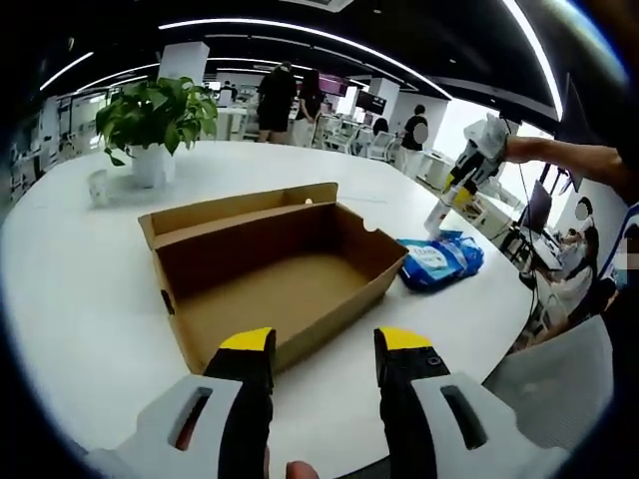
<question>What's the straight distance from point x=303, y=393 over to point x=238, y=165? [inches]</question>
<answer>Straight line: 26.9 in.</answer>
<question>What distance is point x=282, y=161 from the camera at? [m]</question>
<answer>0.779 m, roughly.</answer>
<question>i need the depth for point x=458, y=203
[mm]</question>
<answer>About 360 mm from the camera.</answer>
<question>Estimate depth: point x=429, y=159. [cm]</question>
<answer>Its depth is about 423.2 cm.</answer>
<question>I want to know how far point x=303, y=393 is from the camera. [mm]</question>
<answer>177 mm or so.</answer>
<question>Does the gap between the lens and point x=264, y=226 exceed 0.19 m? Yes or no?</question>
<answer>yes</answer>
